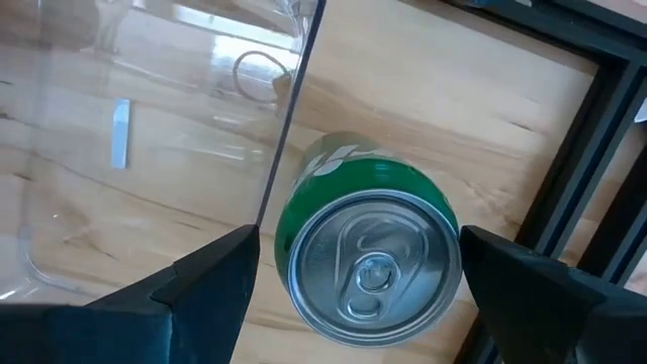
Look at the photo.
Which of the green soda can near (369, 252) and the black frame rail near (576, 173) is at the front, depth-wise?
Answer: the green soda can
distance pixel (298, 238) and the green soda can near (369, 252)
(in mm)
Answer: roughly 23 millimeters
What is the distance between the camera and pixel (360, 209) in mm?
Answer: roughly 101 millimeters
Compute the depth of pixel (298, 238) in camera coordinates. (in mm)
Answer: roughly 102 millimeters
Which is more close to camera, pixel (271, 169) or pixel (492, 314)?
Answer: pixel (492, 314)
distance camera pixel (534, 322)
(in mm)
Answer: roughly 72 millimeters
Pixel (339, 126) is less than 400 millimeters from camera, true?
Answer: yes
